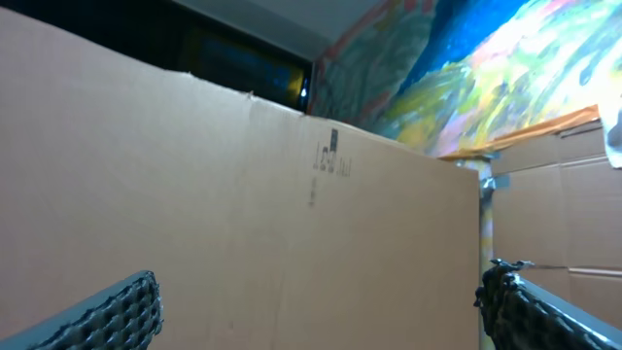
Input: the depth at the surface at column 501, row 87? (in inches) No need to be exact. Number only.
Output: 46
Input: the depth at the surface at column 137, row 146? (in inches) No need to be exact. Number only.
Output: 24
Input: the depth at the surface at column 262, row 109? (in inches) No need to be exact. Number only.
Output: 29
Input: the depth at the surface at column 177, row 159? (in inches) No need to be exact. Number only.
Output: 25
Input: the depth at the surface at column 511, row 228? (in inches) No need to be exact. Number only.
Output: 41
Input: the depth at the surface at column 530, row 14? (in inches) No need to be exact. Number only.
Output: 45
